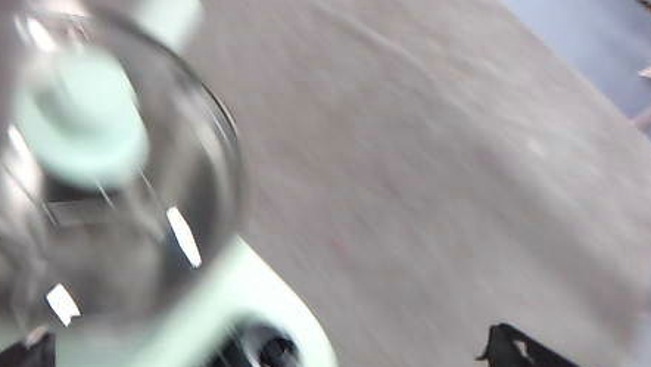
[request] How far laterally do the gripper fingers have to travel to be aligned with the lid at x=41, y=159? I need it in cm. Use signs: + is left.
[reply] 8.7
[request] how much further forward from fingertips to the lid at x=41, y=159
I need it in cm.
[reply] 13.3
